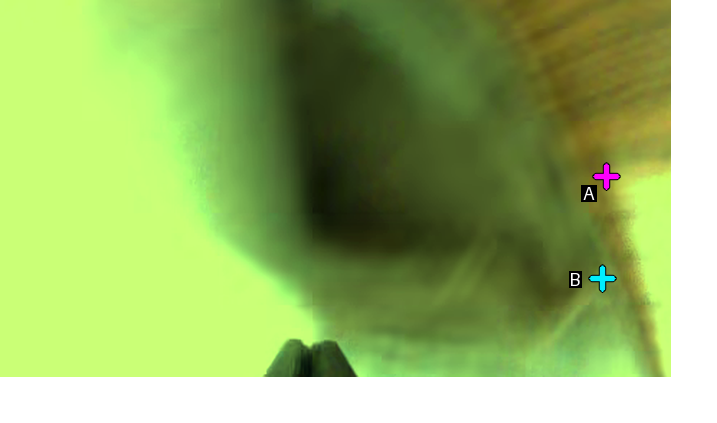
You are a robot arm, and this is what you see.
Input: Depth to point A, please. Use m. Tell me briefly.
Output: Estimated at 0.079 meters.
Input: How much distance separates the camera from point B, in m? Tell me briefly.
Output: Looks like 0.087 meters.
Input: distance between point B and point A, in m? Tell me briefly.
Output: About 0.020 meters apart.
